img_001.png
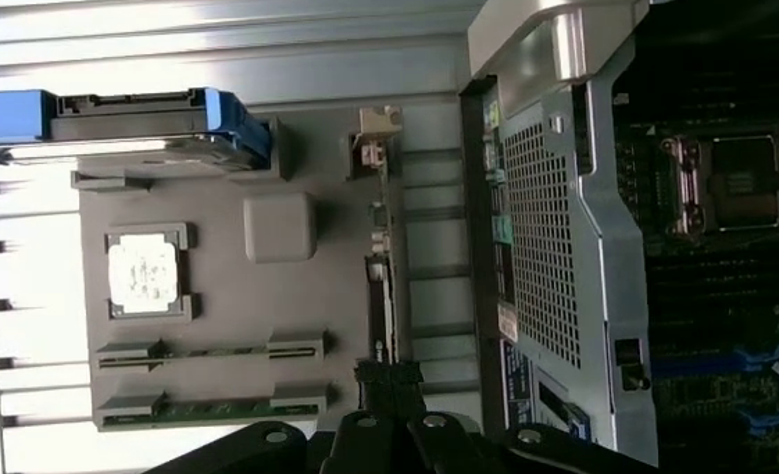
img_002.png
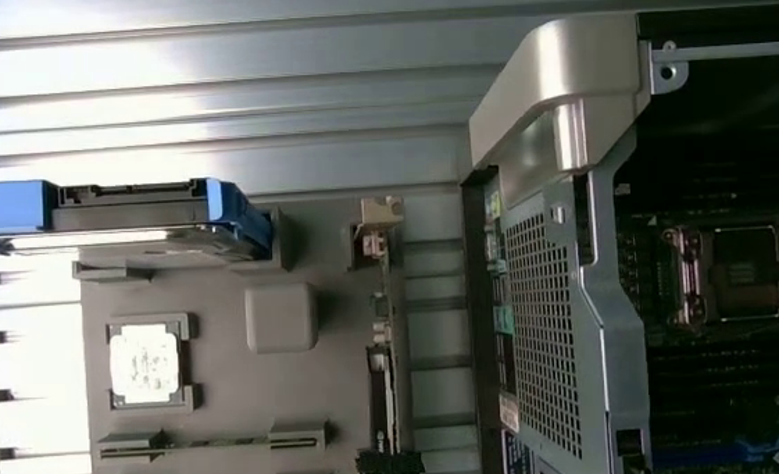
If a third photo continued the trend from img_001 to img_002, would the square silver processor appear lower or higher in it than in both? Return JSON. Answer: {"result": "lower"}
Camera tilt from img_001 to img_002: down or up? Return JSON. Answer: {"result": "up"}
